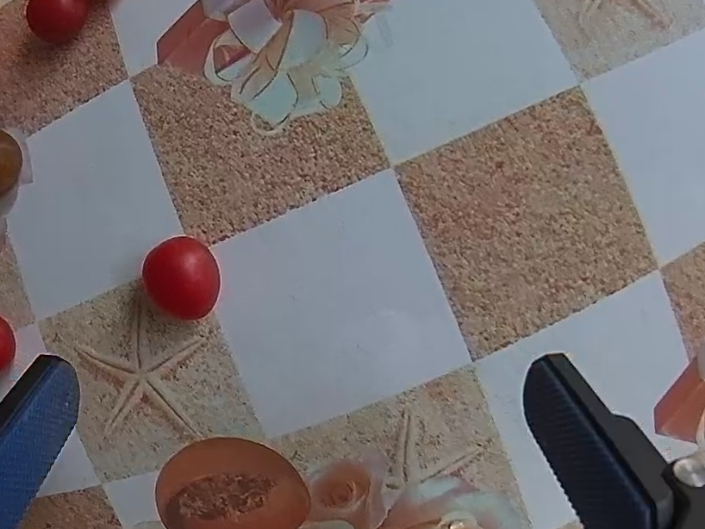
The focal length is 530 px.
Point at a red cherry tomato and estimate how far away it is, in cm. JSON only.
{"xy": [180, 273], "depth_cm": 14.3}
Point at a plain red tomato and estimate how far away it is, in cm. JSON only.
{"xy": [55, 12], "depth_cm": 15.8}
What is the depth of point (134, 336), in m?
0.162
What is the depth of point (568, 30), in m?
0.147
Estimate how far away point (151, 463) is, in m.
0.157
